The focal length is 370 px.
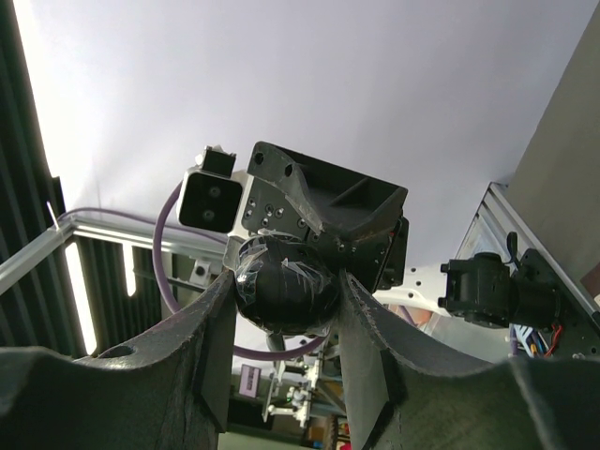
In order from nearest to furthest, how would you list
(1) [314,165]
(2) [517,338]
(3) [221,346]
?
(3) [221,346] < (1) [314,165] < (2) [517,338]

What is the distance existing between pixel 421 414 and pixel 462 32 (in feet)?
2.264

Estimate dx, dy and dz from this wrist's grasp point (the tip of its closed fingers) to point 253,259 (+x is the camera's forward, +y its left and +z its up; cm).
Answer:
(-0.9, 1.4, 0.8)

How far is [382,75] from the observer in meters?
0.644

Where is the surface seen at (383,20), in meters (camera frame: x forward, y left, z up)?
(0.600, -0.139, 0.343)

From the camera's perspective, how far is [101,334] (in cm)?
305.5

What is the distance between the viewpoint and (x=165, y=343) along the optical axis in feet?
0.253

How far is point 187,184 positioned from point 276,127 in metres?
0.479

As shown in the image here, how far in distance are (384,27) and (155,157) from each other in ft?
1.680

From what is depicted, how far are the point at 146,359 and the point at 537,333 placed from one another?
0.591m

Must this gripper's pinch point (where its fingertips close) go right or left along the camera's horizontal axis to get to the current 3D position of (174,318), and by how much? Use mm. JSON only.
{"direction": "left", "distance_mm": 29}

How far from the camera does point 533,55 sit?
1.966 feet

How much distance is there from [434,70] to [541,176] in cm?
24.8

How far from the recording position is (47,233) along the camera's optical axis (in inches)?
31.69

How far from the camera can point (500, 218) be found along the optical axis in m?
0.675

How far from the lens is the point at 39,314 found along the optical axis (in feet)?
8.019

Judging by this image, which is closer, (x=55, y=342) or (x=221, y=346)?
(x=221, y=346)

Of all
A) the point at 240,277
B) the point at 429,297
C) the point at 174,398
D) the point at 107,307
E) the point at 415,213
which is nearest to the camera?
the point at 174,398

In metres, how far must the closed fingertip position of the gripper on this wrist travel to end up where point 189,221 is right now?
0.147

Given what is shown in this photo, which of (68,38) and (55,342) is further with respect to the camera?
(55,342)

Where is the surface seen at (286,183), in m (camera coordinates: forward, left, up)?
(0.210, 0.008, 0.026)

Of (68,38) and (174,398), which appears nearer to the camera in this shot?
(174,398)

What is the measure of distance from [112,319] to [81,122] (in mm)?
2829

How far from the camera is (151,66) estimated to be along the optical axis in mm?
677

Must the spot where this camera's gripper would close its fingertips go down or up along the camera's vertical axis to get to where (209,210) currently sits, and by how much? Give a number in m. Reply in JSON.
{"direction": "up", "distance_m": 0.033}

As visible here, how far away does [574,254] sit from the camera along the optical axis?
0.477 meters

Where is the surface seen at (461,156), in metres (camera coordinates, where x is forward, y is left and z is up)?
(0.704, -0.312, 0.139)
